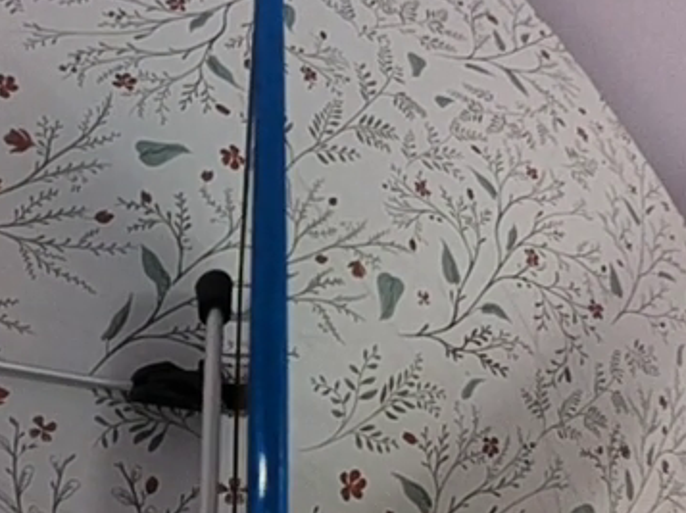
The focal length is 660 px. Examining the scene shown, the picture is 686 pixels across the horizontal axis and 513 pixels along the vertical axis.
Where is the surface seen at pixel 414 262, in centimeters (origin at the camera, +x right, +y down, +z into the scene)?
(4.6, 0.4, 42.2)

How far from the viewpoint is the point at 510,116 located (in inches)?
22.37

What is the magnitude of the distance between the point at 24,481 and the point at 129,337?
0.286 ft

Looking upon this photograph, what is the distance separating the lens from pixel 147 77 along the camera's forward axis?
1.247 feet

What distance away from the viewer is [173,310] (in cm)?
32.1

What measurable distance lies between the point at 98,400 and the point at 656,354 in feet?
1.510

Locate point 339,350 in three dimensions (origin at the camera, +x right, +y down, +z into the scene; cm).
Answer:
(-0.2, 5.2, 36.3)

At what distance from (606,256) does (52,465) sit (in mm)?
472

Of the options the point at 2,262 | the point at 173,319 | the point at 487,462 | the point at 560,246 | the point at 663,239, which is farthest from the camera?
the point at 663,239

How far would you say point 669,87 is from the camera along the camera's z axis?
2.269 feet

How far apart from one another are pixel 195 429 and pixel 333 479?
3.05 inches

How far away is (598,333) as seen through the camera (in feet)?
1.626

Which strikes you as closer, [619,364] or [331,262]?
[331,262]

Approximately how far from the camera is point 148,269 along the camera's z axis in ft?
1.065

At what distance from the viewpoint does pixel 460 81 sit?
55.1 centimetres

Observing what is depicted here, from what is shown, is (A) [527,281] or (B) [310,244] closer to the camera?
(B) [310,244]

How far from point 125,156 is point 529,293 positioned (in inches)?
11.67

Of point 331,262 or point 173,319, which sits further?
point 331,262

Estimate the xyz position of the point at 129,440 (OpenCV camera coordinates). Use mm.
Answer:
(-96, 85, 280)

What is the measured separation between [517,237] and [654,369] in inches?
6.93

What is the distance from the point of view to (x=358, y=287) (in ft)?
1.280

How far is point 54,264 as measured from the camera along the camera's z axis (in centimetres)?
29.9

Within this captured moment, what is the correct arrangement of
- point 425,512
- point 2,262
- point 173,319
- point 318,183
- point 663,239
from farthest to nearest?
point 663,239
point 318,183
point 425,512
point 173,319
point 2,262
